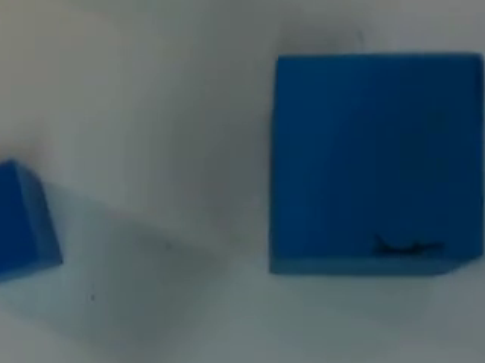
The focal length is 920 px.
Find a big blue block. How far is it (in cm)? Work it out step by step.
Location: (379, 134)
Edge pixels: (271, 164), (482, 164)
Size in the image = 482 - 271 = 211 px
Physical size ~ 4.9 cm
Depth = focal length * physical size / size in the image = 920 * 4.9 / 211 = 21.4 cm
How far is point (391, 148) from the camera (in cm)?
21.9
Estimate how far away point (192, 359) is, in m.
0.269
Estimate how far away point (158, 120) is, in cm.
27.5
